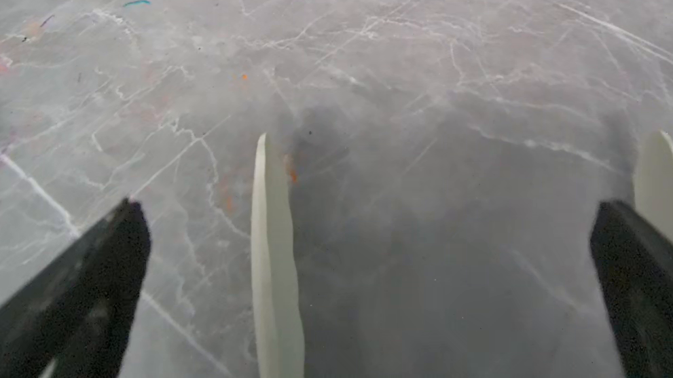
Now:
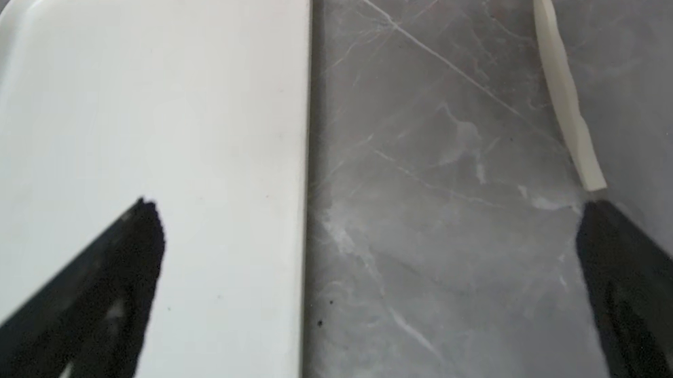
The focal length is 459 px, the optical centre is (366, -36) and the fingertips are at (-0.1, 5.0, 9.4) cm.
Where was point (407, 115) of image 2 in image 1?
out of view
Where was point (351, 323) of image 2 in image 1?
out of view
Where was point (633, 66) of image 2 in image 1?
[388, 269]
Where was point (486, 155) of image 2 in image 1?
out of view
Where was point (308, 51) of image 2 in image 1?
out of view
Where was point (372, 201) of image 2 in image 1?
out of view
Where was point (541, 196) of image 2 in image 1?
out of view
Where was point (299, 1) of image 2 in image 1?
out of view
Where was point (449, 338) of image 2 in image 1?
out of view
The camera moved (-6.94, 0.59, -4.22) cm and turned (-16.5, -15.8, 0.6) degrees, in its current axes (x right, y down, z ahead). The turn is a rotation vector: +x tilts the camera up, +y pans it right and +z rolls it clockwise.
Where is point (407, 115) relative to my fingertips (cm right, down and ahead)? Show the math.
Same point in image 1: out of view, so can't triangulate
Depth ~ 22.7 cm
Right of the camera ~ 2.0 cm
Down from the camera ~ 7.0 cm
From the fingertips = (right, down, depth) - fingertips = (2.0, 7.0, 22.7) - (-0.1, 5.0, 9.4) = (2.1, 2.0, 13.3) cm
Between the fingers? no
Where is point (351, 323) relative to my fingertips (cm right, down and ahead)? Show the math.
Same point in image 1: out of view, so can't triangulate
Depth ~ 19.6 cm
Right of the camera ~ -0.7 cm
Down from the camera ~ 14.5 cm
From the fingertips = (right, down, depth) - fingertips = (-0.7, 14.5, 19.6) - (-0.1, 5.0, 9.4) = (-0.6, 9.5, 10.2) cm
Between the fingers? no
